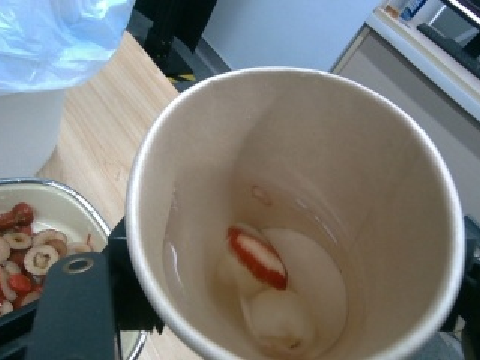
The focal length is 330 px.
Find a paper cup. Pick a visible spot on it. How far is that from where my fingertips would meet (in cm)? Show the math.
Where the fingertips would meet: at (273, 204), depth ≈ 11.2 cm
Paper cup: at (294, 213), depth ≈ 14.2 cm
Ahead = object depth - fingertip depth = 14.2 - 11.2 = 3.0 cm
Right of the fingertips ≈ 1.2 cm
Down from the fingertips ≈ 0.6 cm
Total distance = sqrt(ahead^2 + right^2 + down^2) = sqrt(3.0^2 + 1.2^2 + 0.6^2) = 3.3 cm
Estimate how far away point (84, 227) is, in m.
0.216
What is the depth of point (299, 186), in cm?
13.3
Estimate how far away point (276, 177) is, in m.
0.133
